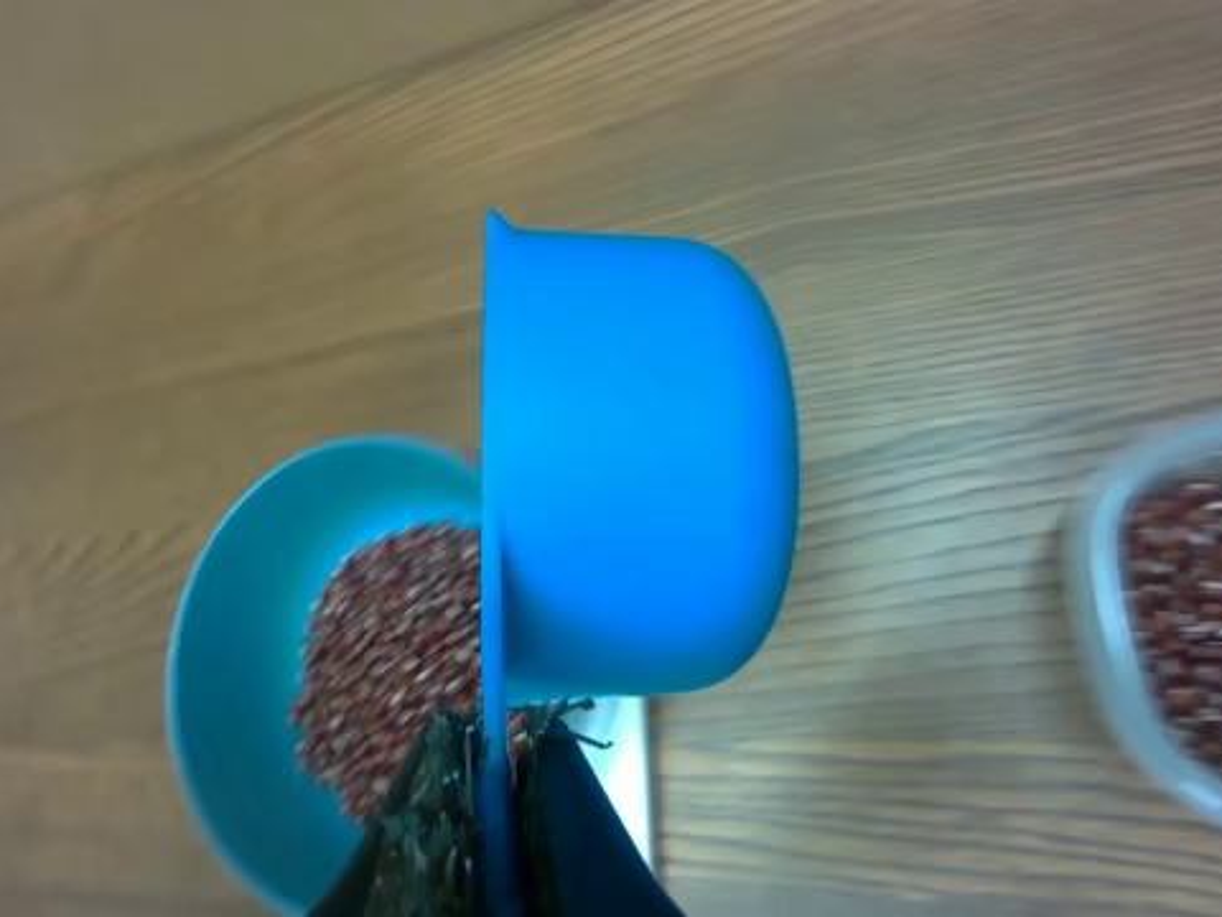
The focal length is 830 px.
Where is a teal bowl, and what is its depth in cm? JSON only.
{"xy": [370, 485], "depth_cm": 33.9}
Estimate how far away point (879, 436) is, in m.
0.336
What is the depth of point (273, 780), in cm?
32.8
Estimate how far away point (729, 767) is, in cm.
33.0
